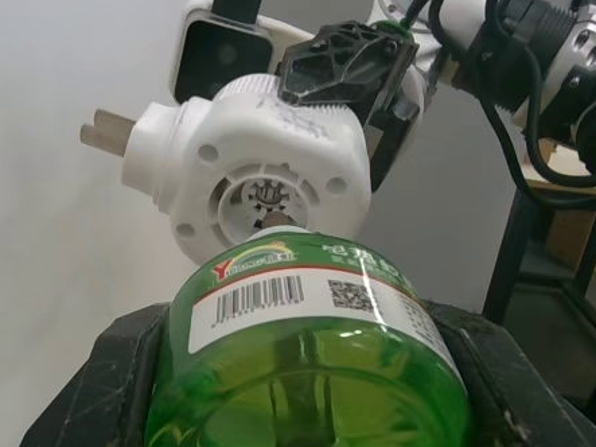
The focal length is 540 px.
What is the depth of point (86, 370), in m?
0.07
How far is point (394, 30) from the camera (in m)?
0.18
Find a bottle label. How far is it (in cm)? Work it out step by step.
Position in the image: (300, 276)
Endpoints: (205, 290), (423, 308)
Apparent size = √((423 - 205)² + (308 - 290)²) = 219 px
True size ≈ 3.0 cm
Depth = focal length × true size / apparent size = 540 × 3.0 / 219 = 7.4 cm
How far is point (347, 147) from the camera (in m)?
0.14
